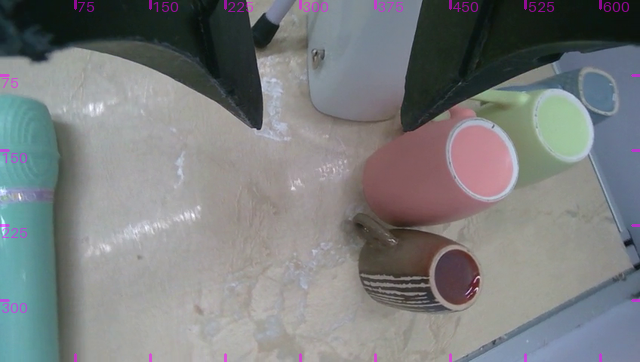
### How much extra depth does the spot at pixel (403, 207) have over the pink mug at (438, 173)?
about 4.2 cm

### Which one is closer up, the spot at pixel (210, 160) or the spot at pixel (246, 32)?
the spot at pixel (246, 32)

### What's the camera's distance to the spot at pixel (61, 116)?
about 24.3 cm

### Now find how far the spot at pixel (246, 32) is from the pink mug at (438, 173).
about 15.1 cm

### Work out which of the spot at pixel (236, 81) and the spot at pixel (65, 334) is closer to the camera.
the spot at pixel (236, 81)

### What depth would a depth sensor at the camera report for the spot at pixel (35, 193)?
about 20.3 cm

